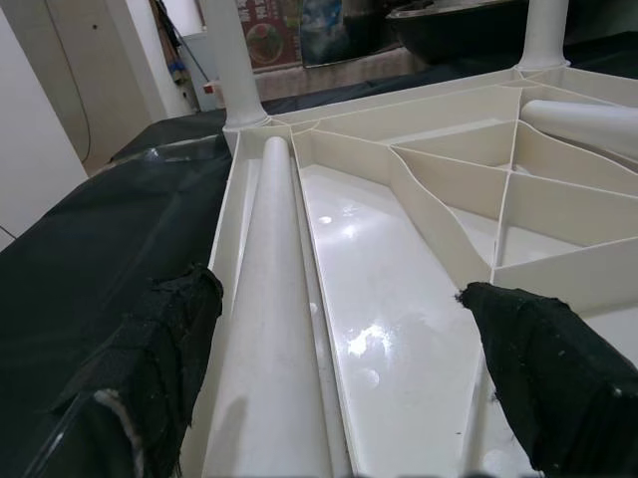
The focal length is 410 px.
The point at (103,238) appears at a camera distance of 317mm.
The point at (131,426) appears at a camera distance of 62mm.
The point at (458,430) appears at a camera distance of 138mm.
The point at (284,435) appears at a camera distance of 121mm.
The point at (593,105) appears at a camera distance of 323mm.
